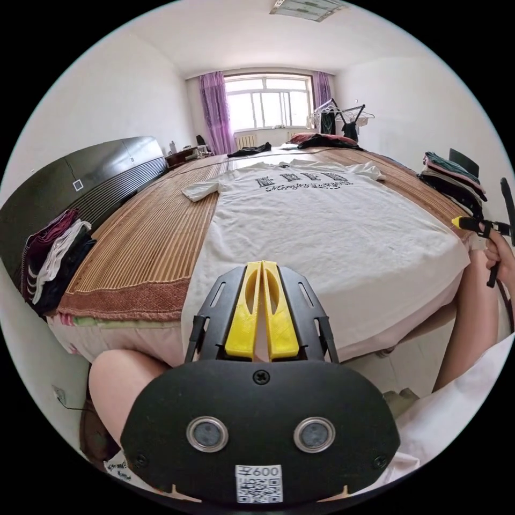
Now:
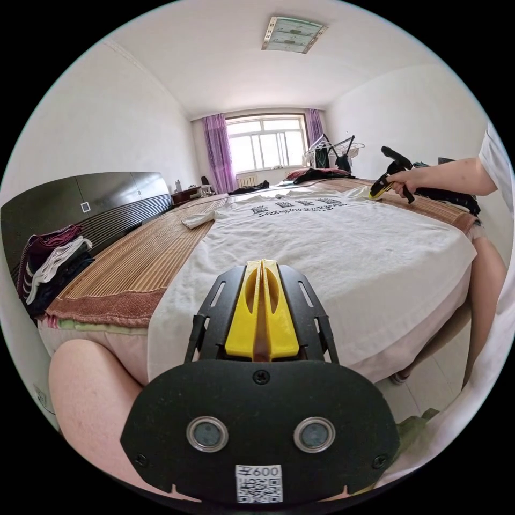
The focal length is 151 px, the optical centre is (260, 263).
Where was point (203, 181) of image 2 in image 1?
[198, 140]
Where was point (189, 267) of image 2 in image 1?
[206, 255]
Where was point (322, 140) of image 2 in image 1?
[329, 105]
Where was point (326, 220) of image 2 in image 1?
[335, 203]
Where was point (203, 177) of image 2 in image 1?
[198, 136]
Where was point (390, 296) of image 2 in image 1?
[384, 297]
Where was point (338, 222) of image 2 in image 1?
[346, 208]
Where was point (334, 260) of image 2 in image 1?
[342, 256]
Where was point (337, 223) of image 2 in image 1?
[345, 209]
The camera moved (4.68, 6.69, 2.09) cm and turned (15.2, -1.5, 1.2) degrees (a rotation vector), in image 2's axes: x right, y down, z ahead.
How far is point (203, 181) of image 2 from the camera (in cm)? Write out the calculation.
Same point in image 1: (198, 140)
Lens distortion: too large to triangulate
Depth: about 515.9 cm
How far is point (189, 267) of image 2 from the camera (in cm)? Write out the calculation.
Same point in image 1: (206, 255)
Lens distortion: too large to triangulate
Depth: about 32.4 cm
